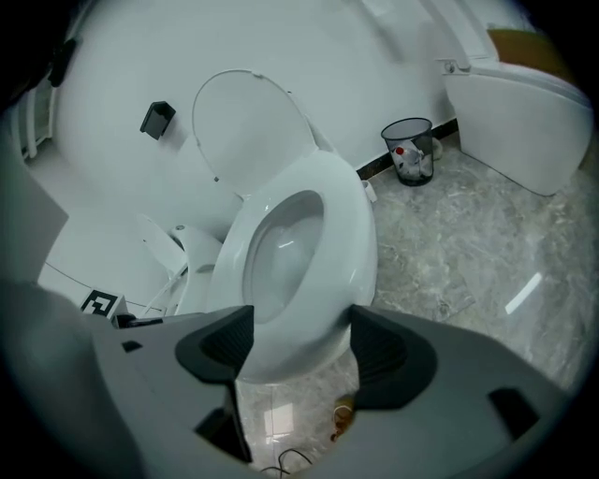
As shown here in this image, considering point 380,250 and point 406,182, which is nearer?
point 380,250

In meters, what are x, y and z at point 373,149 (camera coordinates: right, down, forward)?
(0.414, -0.487, 0.659)

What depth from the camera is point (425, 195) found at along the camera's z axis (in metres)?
0.497

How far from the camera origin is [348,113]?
0.532 meters

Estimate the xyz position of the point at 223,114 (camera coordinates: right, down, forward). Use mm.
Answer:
(-233, -374, 319)

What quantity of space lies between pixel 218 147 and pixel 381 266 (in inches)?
27.79

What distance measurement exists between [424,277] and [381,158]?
2.212ft

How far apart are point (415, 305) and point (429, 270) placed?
125 millimetres

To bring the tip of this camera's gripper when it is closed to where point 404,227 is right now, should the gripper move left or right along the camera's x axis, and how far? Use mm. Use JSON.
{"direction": "right", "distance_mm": 435}

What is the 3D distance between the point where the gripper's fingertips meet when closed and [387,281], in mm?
468

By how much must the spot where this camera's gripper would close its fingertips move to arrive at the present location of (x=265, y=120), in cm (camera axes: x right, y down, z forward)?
(-9.1, -38.7, 22.5)

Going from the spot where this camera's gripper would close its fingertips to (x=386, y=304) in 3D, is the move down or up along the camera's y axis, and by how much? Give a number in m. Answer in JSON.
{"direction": "down", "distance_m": 0.172}

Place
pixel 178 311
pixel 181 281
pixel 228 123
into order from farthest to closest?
pixel 181 281 > pixel 178 311 > pixel 228 123

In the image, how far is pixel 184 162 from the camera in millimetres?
622

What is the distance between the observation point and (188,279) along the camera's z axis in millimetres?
532

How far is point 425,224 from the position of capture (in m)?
0.445

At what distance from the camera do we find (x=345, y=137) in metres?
0.617

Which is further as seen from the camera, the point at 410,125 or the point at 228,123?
the point at 410,125

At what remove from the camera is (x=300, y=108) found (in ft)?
1.002

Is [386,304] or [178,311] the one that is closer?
[386,304]

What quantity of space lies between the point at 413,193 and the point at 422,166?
0.437 feet

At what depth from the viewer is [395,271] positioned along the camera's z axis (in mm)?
436

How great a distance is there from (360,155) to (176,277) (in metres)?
1.238

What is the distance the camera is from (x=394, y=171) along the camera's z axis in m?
0.685

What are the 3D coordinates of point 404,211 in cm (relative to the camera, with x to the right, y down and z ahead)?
(46.1, -10.8, 53.0)

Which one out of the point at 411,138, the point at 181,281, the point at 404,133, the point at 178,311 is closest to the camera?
the point at 411,138

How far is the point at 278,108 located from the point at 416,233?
0.631 meters
